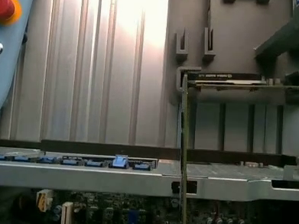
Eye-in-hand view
(1) How far does the camera sit from the flat card @ (262, 82)?
[a] 32.4 cm
[b] 21.8 cm
Solution: [a] 32.4 cm
(2) The surface at (155, 123) farther than the surface at (82, 180) by?
[a] 17.0 cm
[b] 100.5 cm
[c] 30.7 cm
[d] 55.5 cm
Solution: [a] 17.0 cm
(3) Given 18 cm, is the surface at (18, 98) nearer the camera than that?
[a] Yes
[b] No
Solution: [b] No
(4) Say the depth of the surface at (278, 210).
[a] 18.5 cm
[b] 26.2 cm
[c] 37.0 cm
Solution: [c] 37.0 cm
(5) Give me the direct distance from the surface at (81, 98) to the flat card @ (262, 82).
[a] 23.3 cm
[b] 11.5 cm
Solution: [a] 23.3 cm
